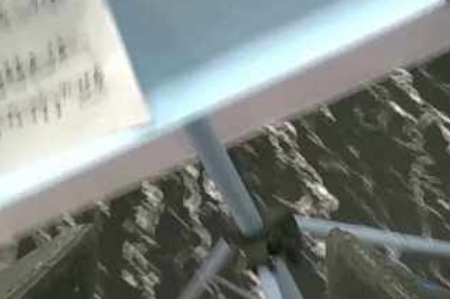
Operator: Sighting down the gripper, is the light-blue music stand near (229, 2) within 2 inches of that line? (yes/no)
Robot: yes
Operator: please estimate depth for the light-blue music stand near (229, 2)
Measure in inches. A rough figure will do. Write numbers in words.
Robot: eleven inches
